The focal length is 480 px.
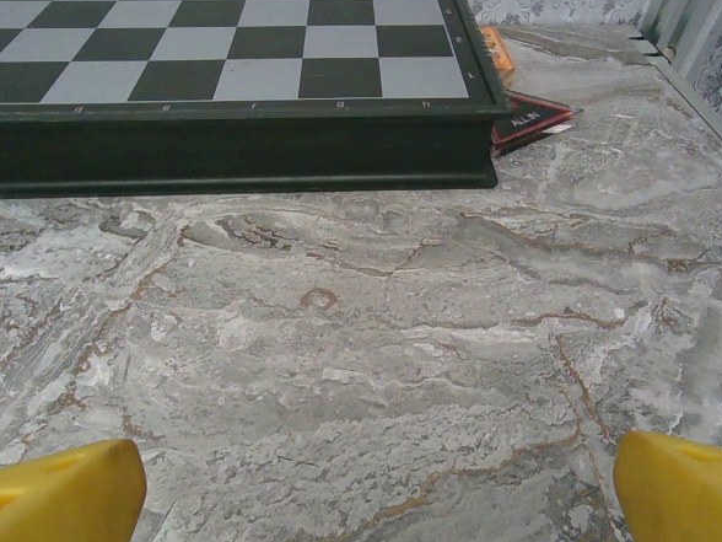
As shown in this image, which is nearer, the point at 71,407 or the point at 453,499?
the point at 453,499

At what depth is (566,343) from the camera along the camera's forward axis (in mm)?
184

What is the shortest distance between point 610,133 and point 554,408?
0.188 m

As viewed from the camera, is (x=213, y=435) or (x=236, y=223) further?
(x=236, y=223)

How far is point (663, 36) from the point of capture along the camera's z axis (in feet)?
1.339

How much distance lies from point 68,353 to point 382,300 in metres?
0.123

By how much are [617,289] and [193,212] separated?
0.197 metres

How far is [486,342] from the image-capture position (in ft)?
0.607

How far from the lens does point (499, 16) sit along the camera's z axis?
0.412 meters

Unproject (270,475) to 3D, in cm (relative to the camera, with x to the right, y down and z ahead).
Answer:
(-2.9, 6.6, 15.4)

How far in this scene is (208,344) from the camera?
186 millimetres

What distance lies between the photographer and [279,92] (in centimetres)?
23.0

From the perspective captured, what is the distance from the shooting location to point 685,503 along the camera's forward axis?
0.240ft

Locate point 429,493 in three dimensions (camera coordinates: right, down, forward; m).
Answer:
(0.022, 0.070, 0.149)

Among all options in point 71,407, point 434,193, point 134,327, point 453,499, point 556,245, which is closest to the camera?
point 453,499

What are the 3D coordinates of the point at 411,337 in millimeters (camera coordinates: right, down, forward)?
(20, 26, 187)

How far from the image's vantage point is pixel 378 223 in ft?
0.751

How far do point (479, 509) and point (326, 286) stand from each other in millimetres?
103

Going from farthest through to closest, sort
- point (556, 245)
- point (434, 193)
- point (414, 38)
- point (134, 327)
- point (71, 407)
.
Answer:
1. point (414, 38)
2. point (434, 193)
3. point (556, 245)
4. point (134, 327)
5. point (71, 407)

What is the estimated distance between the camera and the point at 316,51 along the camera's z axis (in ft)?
0.844

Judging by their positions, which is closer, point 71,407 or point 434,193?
point 71,407

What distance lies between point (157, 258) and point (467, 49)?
19.1 centimetres

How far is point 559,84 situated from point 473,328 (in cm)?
21.3
